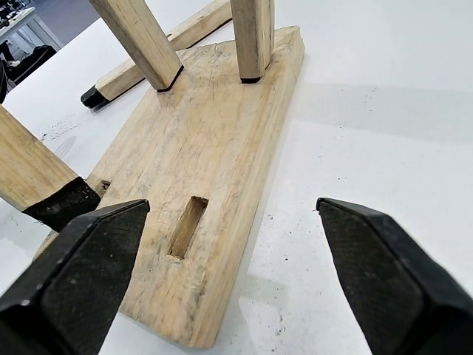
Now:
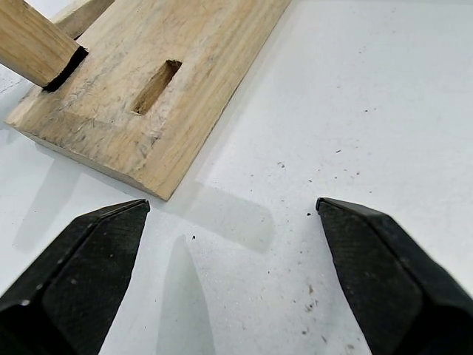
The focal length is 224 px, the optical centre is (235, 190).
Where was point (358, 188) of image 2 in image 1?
hidden
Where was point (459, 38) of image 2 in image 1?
[431, 114]
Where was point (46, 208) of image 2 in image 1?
hidden
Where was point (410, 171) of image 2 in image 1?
hidden
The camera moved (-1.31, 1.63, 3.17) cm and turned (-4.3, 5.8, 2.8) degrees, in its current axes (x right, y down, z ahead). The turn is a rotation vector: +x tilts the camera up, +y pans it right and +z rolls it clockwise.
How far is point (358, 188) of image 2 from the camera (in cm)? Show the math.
Same point in image 1: hidden, so can't triangulate
Depth ≈ 9.6 cm
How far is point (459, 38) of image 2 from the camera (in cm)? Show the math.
Same point in image 1: (431, 114)
Lens distortion: too large to triangulate
Depth ≈ 11.2 cm
